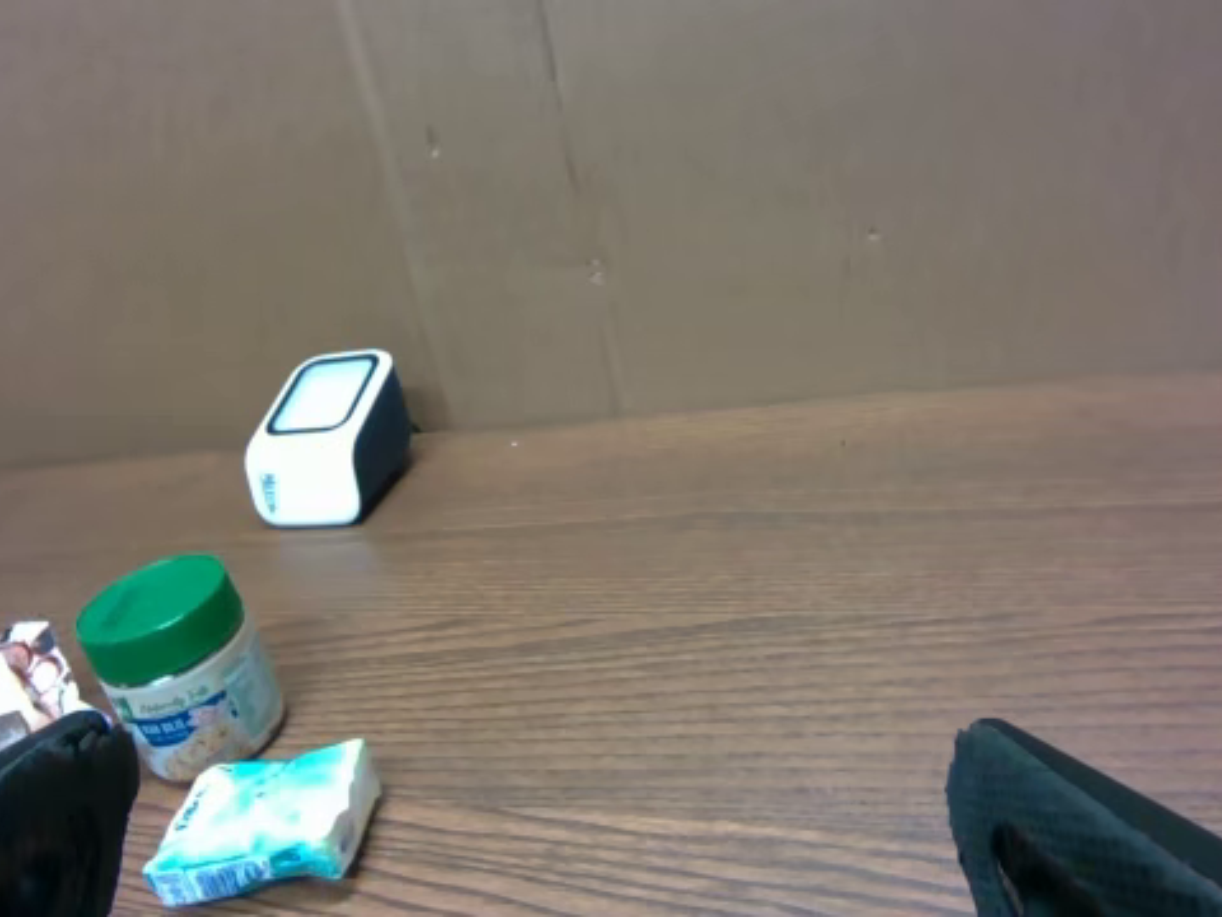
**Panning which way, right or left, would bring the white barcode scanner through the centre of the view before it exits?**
Left

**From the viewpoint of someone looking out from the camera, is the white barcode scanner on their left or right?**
Left

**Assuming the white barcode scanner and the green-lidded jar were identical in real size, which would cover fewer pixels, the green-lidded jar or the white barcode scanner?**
The white barcode scanner

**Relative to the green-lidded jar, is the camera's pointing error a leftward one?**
No

